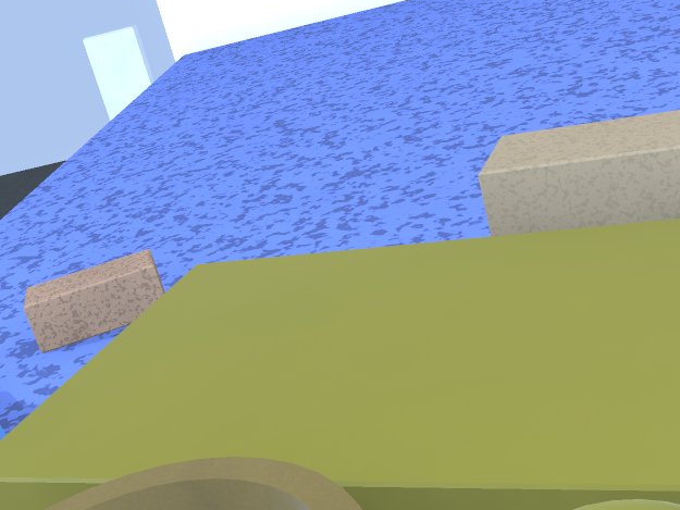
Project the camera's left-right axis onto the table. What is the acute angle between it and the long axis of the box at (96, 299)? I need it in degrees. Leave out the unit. 14
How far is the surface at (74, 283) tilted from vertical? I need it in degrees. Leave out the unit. 89
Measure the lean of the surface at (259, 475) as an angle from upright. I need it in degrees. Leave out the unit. 90
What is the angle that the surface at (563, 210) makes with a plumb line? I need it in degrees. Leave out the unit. 0
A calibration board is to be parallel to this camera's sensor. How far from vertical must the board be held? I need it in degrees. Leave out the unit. 20
